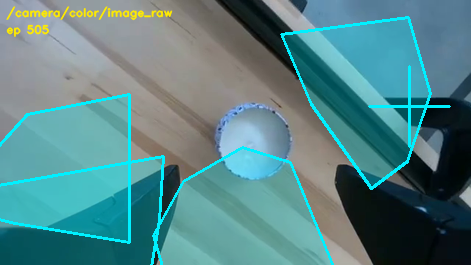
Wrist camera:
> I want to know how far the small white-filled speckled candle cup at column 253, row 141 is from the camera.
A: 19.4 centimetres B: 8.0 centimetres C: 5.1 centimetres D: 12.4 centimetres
A
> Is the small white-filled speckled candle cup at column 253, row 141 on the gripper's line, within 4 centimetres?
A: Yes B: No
A
